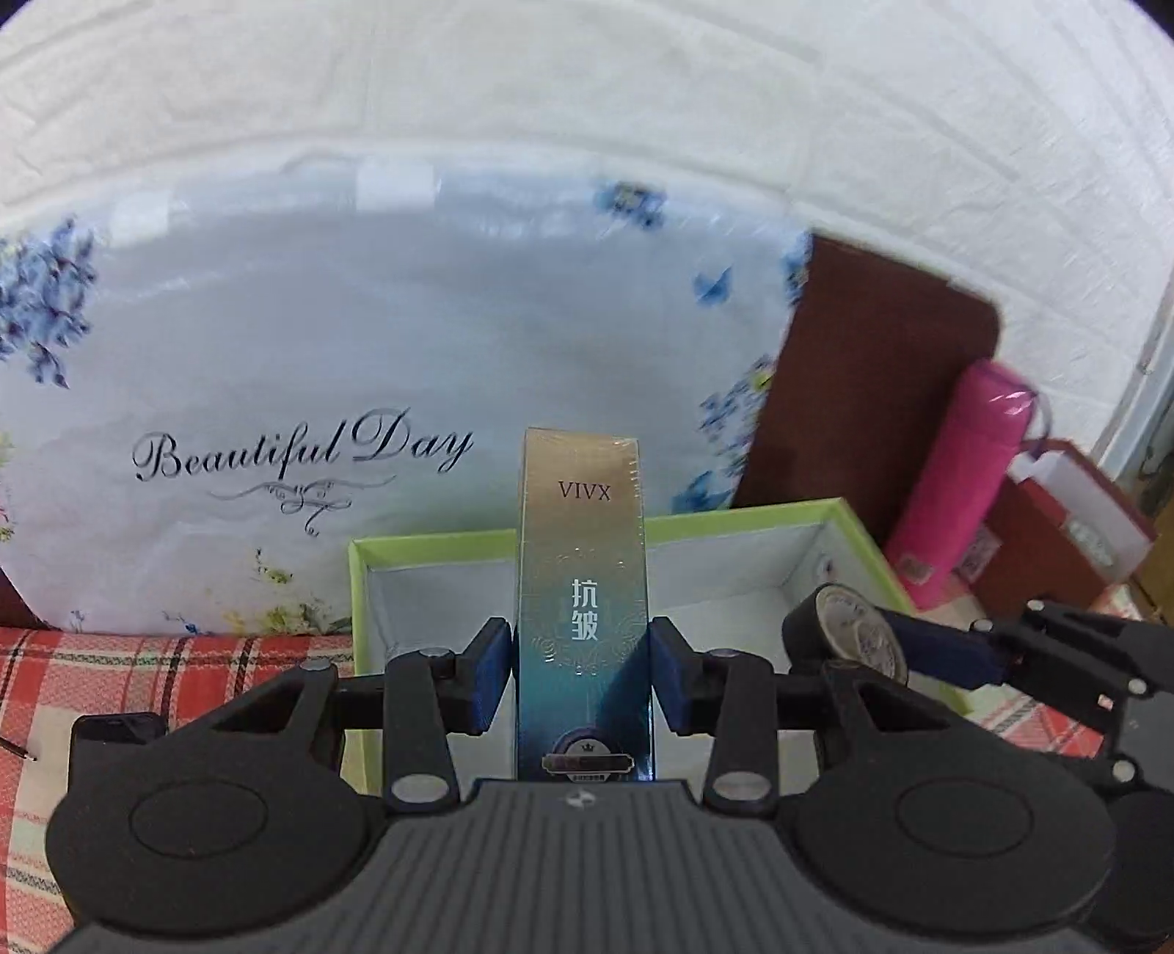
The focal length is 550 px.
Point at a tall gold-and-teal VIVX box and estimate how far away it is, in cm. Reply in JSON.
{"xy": [585, 680], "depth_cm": 13.1}
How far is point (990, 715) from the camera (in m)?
0.30
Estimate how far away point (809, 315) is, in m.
0.25
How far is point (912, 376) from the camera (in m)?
0.30
